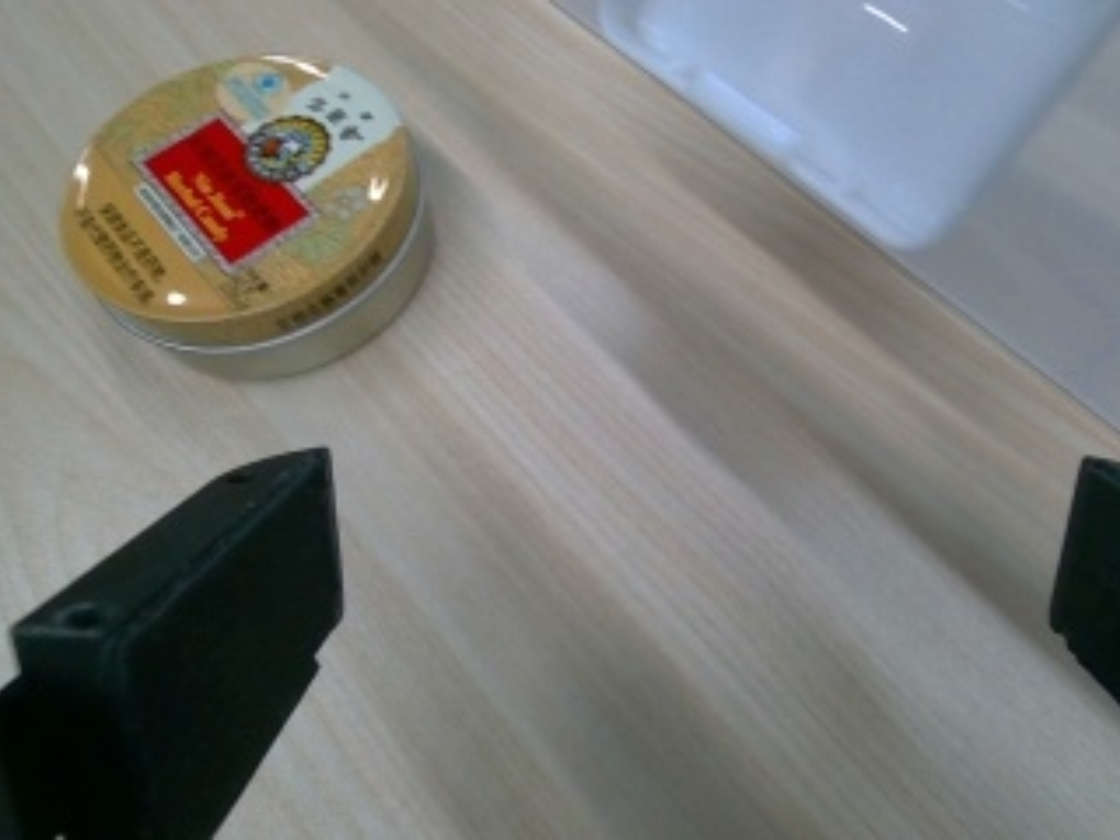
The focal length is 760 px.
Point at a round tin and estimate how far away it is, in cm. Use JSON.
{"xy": [246, 218], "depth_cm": 14.8}
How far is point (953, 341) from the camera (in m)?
0.159
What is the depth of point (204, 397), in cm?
15.8
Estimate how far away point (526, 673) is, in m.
0.133
